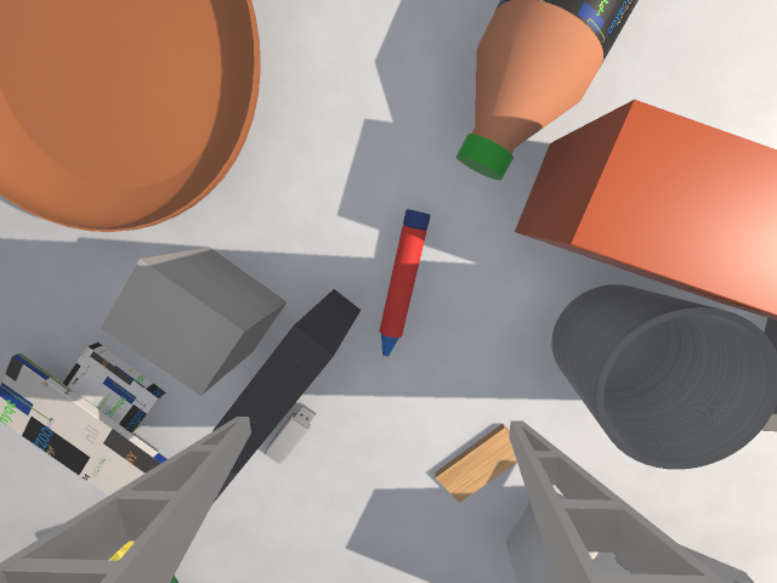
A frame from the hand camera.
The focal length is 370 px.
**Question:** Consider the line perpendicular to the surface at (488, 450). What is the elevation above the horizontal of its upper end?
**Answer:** About 89°.

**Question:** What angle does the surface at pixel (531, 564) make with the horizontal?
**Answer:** About 90°.

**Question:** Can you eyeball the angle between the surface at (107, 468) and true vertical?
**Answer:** About 80°.

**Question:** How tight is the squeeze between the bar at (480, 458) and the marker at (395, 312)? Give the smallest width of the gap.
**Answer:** About 0.099 metres.

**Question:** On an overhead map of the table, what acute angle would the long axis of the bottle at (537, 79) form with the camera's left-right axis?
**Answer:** About 63°.

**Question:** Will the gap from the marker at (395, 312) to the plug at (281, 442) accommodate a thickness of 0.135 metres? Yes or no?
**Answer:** No.

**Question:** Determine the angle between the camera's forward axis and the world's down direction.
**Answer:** About 13°.

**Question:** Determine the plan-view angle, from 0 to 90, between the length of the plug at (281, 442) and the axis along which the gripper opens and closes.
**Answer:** About 53°.

